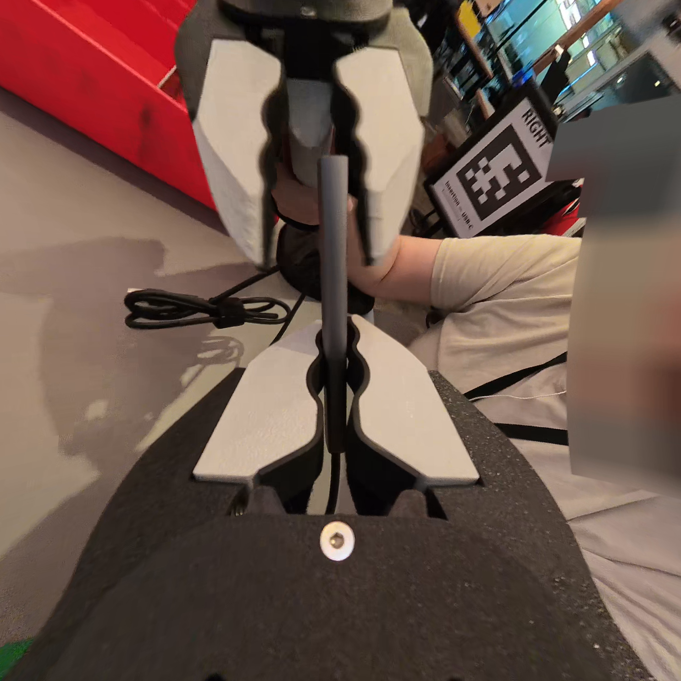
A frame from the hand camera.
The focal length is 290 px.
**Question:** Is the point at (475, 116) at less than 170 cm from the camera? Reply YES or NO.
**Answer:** NO

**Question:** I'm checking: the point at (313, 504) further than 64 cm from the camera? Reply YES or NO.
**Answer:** NO

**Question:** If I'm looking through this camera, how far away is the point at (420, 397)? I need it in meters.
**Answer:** 0.08 m

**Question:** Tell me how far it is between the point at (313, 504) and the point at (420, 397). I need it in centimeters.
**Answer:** 29 cm

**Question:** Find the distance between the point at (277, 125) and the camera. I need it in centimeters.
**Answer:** 11 cm

